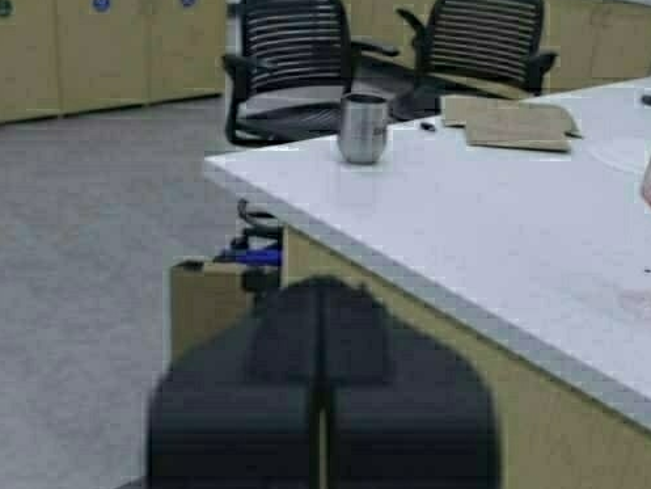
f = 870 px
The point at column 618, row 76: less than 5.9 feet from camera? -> nope
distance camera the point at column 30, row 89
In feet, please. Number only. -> 13.5
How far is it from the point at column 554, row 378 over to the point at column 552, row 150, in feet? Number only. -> 2.3
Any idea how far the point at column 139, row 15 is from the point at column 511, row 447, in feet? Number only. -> 12.6
